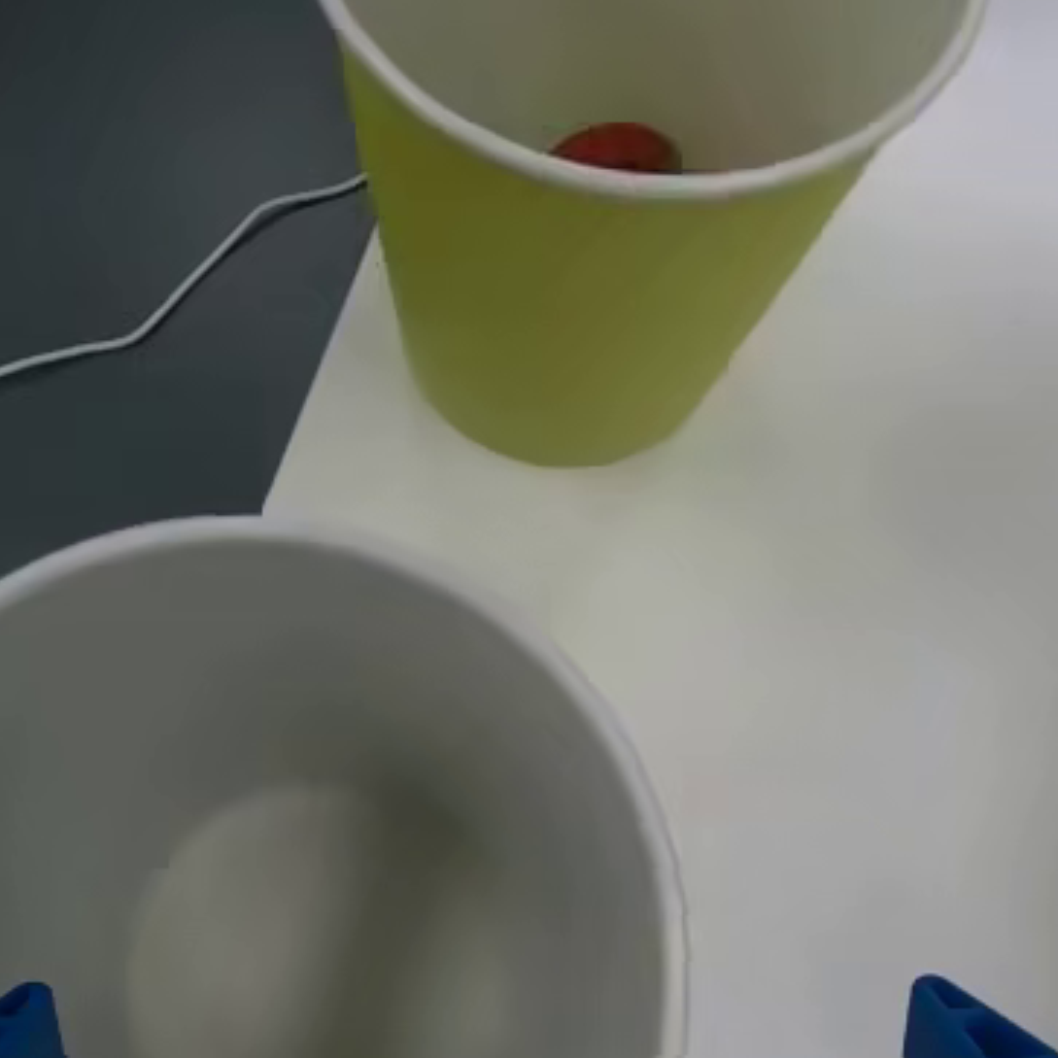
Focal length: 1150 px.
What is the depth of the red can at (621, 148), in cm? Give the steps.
Real span ~ 5.4 cm
Edge pixels: (555, 148), (674, 148)
Span in pixels = 674 - 555 = 119 px
Distance = focal length * real span / span in pixels = 1150 * 5.4 / 119 = 52.2 cm
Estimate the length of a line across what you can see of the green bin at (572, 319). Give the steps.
Real span ~ 16.7 cm
Edge pixels: (351, 107), (925, 107)
Span in pixels = 925 - 351 = 574 px
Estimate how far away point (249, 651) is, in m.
0.36
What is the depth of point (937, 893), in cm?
50.1
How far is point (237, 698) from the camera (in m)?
0.39
